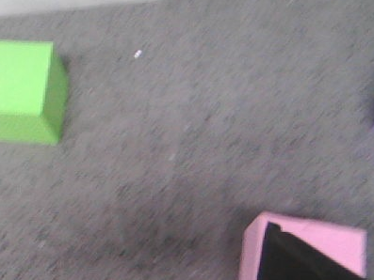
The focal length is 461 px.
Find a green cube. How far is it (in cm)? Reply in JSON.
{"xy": [14, 90], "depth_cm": 34.2}
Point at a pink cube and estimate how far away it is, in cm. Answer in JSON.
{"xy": [334, 245], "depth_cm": 28.5}
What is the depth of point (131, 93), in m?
0.402
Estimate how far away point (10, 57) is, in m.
0.353
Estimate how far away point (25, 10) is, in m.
0.439
